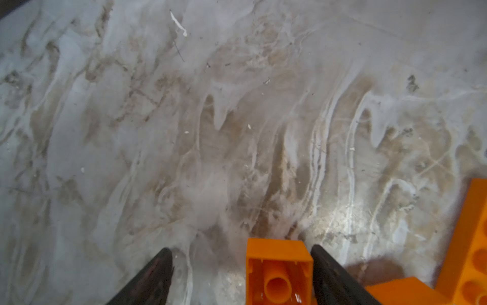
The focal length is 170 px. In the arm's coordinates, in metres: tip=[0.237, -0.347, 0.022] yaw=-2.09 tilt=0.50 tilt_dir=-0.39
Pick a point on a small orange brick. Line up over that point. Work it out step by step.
Small orange brick: at (279, 269)
Where the gripper would land: (240, 248)
Offset right in the image ≈ 0.021 m
Offset up in the image ≈ 0.000 m
Image right, in the arm's axes = (cos(yaw), sin(yaw)) = (cos(-2.09), sin(-2.09)) = (-0.496, -0.868)
Image up, in the arm's axes = (-sin(yaw), cos(yaw)) = (0.868, -0.496)
Move = offset right * image right + offset up * image up = 0.021 * (-0.496, -0.868) + 0.000 * (0.868, -0.496) = (-0.010, -0.018) m
Target = tip + move = (0.237, -0.347) + (-0.010, -0.018) = (0.227, -0.365) m
Distance to move = sqrt((-0.010)^2 + (-0.018)^2) = 0.021 m
Lined up already (within 0.02 m)? 0.021 >= 0.02, so no
